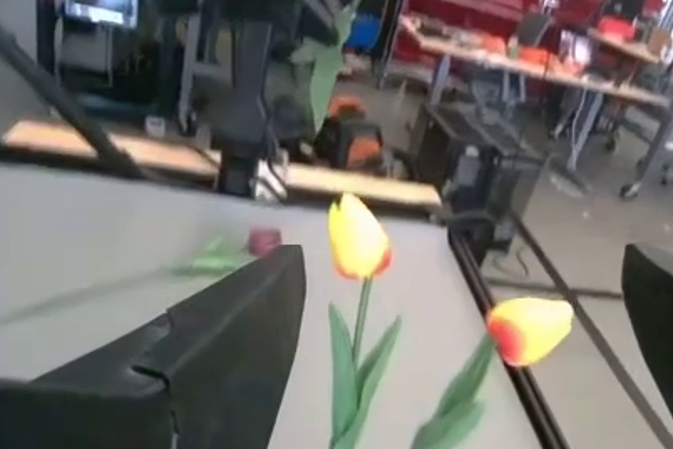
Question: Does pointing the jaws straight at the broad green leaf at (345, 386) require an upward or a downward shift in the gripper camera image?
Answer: down

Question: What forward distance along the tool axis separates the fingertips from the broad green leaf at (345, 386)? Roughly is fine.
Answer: 15cm

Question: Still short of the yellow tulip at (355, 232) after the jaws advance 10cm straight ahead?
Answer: yes

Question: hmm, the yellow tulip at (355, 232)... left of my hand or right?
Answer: left

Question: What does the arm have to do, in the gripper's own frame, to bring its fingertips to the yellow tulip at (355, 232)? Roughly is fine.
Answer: left 4cm, down 8cm, forward 18cm

